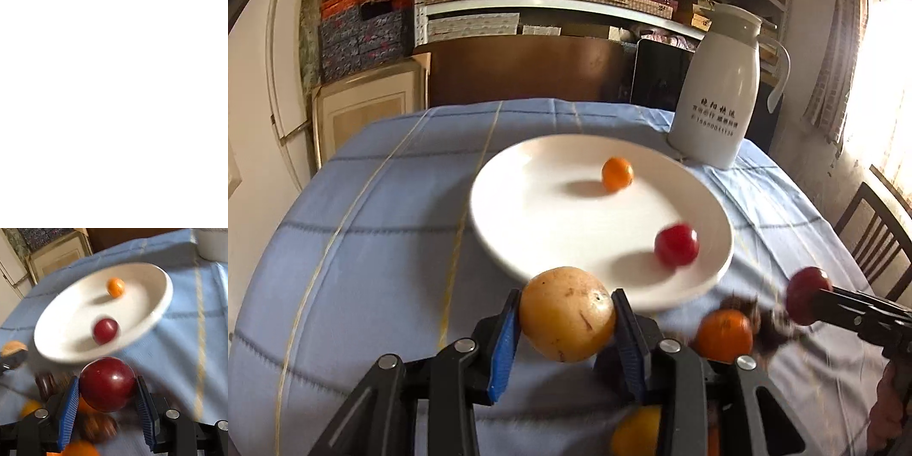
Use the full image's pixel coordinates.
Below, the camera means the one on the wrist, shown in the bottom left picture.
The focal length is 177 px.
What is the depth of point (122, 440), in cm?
15.4
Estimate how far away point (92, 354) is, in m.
0.21
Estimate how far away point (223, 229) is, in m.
0.23
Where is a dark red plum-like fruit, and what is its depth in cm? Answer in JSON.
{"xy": [108, 386], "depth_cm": 11.1}
